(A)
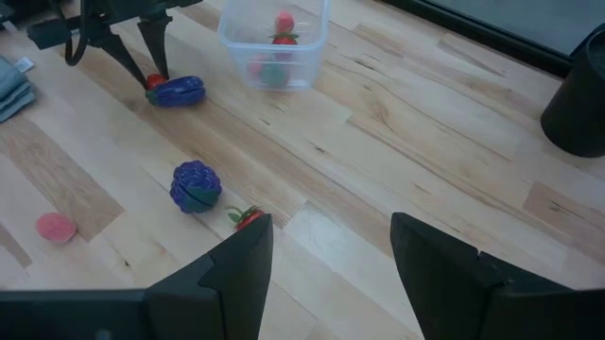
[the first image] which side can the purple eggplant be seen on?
left
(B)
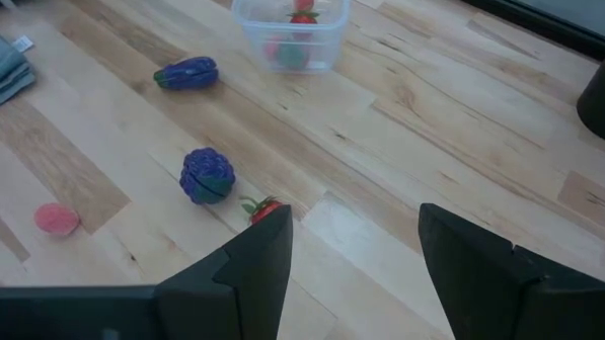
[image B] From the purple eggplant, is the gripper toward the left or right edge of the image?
right
